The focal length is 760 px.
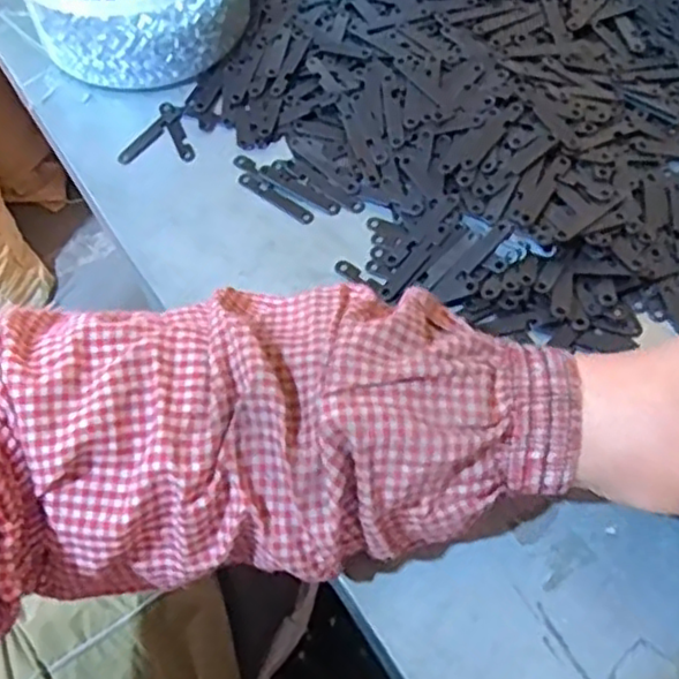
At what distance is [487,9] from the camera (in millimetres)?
471

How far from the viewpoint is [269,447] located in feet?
0.920

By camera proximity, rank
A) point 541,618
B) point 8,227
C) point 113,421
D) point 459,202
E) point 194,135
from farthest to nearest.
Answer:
1. point 8,227
2. point 194,135
3. point 459,202
4. point 541,618
5. point 113,421

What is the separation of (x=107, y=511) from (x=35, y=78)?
0.336 metres

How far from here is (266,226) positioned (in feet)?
1.361

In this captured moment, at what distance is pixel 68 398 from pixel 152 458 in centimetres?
3.8

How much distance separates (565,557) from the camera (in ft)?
1.074

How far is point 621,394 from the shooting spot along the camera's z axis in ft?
0.907

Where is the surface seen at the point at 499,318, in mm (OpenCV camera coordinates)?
(78, -11, 380)

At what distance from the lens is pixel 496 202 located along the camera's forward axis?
398mm

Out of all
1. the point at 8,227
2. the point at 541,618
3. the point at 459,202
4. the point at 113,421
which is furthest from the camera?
the point at 8,227

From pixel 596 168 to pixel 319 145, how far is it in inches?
5.93

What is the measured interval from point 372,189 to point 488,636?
230 millimetres

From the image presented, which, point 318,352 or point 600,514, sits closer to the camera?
point 318,352

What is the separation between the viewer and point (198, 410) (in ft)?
0.911

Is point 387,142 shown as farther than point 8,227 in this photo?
No

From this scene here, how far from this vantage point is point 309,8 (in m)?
0.493

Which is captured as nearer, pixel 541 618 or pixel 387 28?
pixel 541 618

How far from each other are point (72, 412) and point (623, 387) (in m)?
0.196

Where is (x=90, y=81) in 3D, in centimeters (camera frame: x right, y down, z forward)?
(-15.8, -16.3, 46.4)

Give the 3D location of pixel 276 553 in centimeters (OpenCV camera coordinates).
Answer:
(-2.3, 7.7, 28.1)

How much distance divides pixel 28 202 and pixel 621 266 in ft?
4.491

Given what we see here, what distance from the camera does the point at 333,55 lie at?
0.466 m
